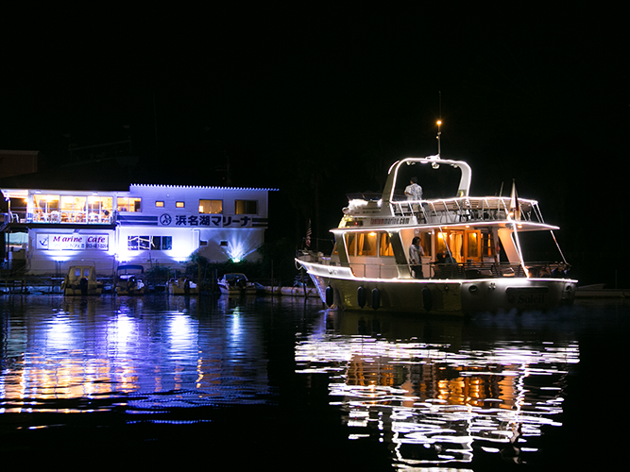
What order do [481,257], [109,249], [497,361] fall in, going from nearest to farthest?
[497,361] → [481,257] → [109,249]

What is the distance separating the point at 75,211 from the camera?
51250mm

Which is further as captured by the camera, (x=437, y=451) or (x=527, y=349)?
(x=527, y=349)

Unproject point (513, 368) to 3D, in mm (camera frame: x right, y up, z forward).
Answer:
(3585, -2399, 12797)

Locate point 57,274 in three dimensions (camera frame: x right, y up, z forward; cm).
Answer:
(-1755, -260, 4778)

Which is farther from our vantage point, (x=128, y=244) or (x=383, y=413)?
(x=128, y=244)

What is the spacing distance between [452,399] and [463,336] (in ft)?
30.0

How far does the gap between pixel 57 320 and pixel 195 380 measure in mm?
14374

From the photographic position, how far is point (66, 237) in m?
50.9

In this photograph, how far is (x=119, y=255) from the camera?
170 ft

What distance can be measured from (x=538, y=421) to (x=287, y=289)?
35.9 m

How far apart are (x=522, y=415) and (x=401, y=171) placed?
41.7m

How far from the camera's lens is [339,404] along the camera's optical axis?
9.58 m

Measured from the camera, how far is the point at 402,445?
7.49 meters

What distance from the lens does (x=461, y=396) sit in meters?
10.1

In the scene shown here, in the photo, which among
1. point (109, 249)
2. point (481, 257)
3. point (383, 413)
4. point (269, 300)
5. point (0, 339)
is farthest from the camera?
point (109, 249)

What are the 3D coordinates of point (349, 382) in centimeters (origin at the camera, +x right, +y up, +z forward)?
(56, -235, 1130)

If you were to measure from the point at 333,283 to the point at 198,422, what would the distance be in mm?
21128

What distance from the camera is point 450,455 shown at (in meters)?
7.12

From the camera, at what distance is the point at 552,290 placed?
22834mm

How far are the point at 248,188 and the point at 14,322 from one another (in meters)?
31.8

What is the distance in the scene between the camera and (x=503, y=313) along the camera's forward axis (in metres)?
23.8

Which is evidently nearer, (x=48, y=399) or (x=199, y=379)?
(x=48, y=399)
